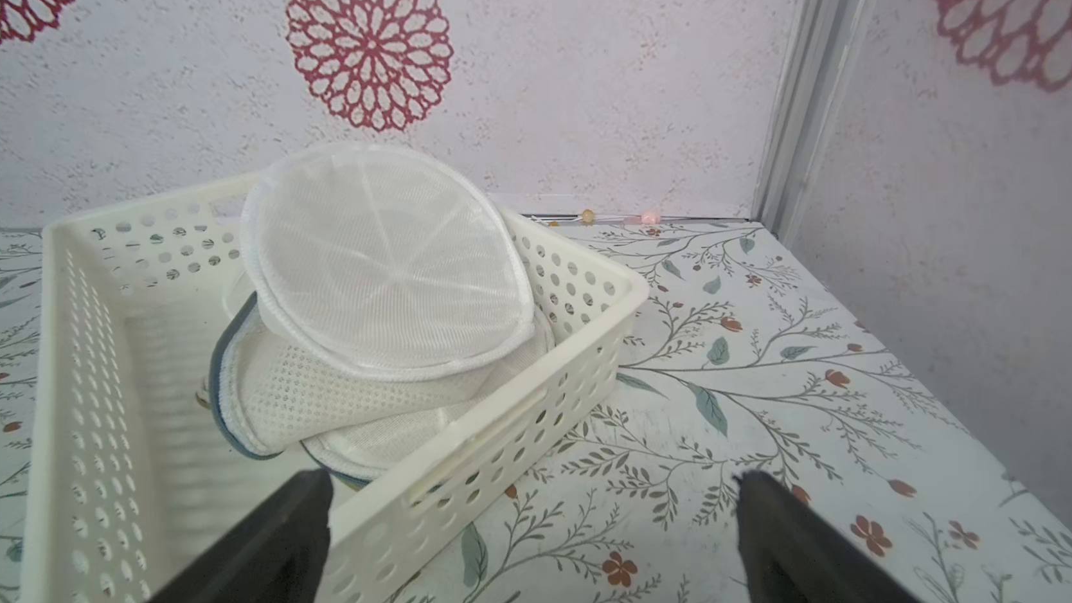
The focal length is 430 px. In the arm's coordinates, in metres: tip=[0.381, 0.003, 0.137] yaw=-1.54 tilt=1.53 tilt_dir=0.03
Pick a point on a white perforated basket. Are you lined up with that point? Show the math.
White perforated basket: pixel (144, 486)
Spot straight below the gripper: below the image
Error right in the image ≈ -0.195 m
Error up in the image ≈ 0.077 m
Image right, in the arm's axes = (cos(yaw), sin(yaw)) = (cos(-1.54), sin(-1.54)) = (0.031, -1.000)
Image up, in the arm's axes = (-sin(yaw), cos(yaw)) = (1.000, 0.031)
Move = error right × image right + error up × image up = -0.195 × (0.031, -1.000) + 0.077 × (1.000, 0.031) = (0.071, 0.197) m
New position = tip + move = (0.381, 0.003) + (0.071, 0.197) = (0.452, 0.200) m
Distance to move = √(0.071² + 0.197²) = 0.209 m
Lined up (within 0.02 m)? 0.209 ≥ 0.02, so no
